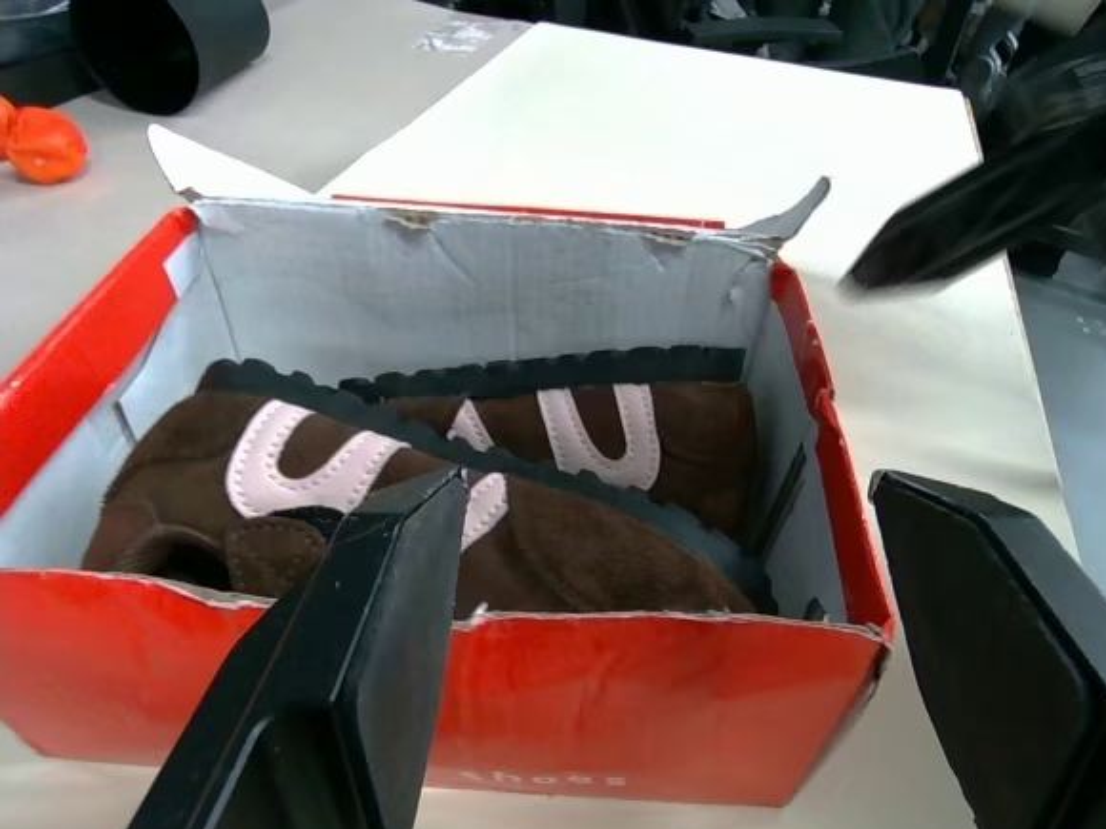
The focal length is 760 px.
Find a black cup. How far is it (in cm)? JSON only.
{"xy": [218, 33], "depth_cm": 44.7}
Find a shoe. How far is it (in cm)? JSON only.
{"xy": [630, 418], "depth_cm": 22.7}
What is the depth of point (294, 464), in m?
0.189
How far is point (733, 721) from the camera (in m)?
0.156
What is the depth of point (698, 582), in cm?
17.3
